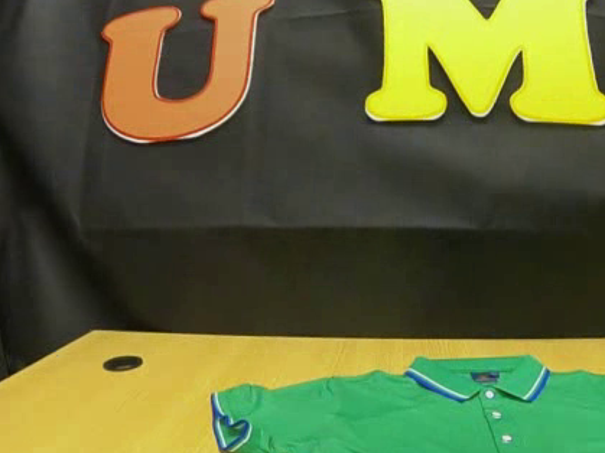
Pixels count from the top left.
Of the point at 20,432 and the point at 520,9, the camera is closer to the point at 20,432.
From where the picture was taken, the point at 162,238 is about 26 inches away.
The point at 373,234 and the point at 464,408 differ in depth, and the closer of them is the point at 464,408.
Of the point at 142,2 and the point at 482,12, the more remote from the camera is the point at 142,2.
Measured point to point, the point at 482,12 and the point at 520,9 are 2 inches apart.
The point at 464,408 and the point at 20,432 are 17 inches apart.
